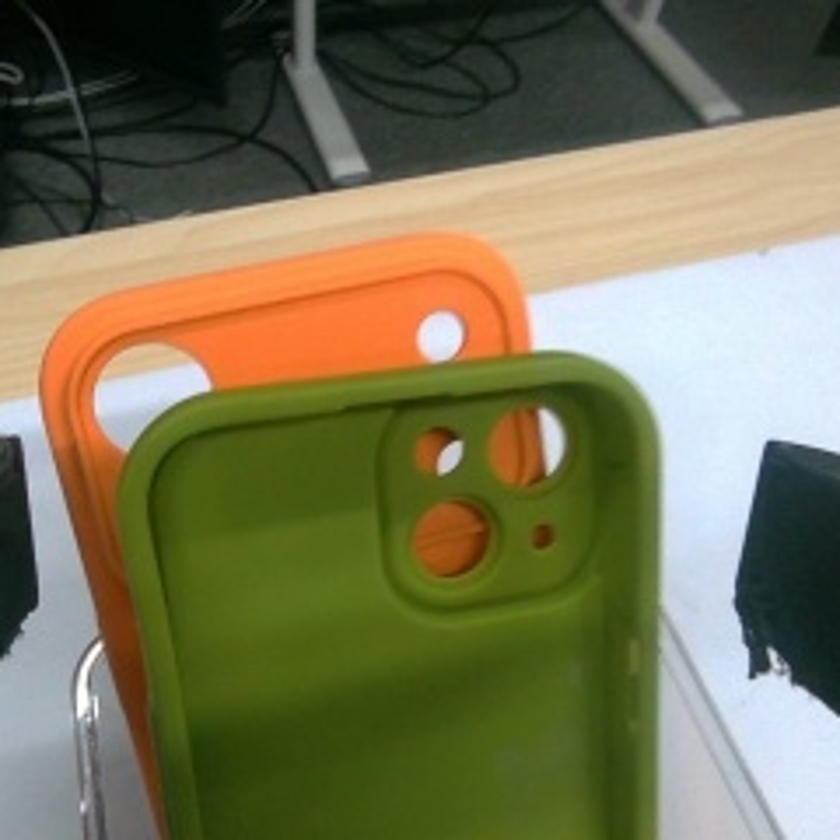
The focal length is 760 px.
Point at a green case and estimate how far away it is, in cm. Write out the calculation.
Location: (404, 684)
Opposite edges: (134, 596), (656, 596)
Apparent size = 656 - 134 = 522 px
True size: about 7.4 cm
Depth = focal length * true size / apparent size = 760 * 7.4 / 522 = 10.8 cm
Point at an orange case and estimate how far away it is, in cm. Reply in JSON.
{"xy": [309, 316], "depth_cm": 10.8}
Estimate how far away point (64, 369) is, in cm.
10.5
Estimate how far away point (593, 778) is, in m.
0.12
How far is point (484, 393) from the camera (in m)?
0.11
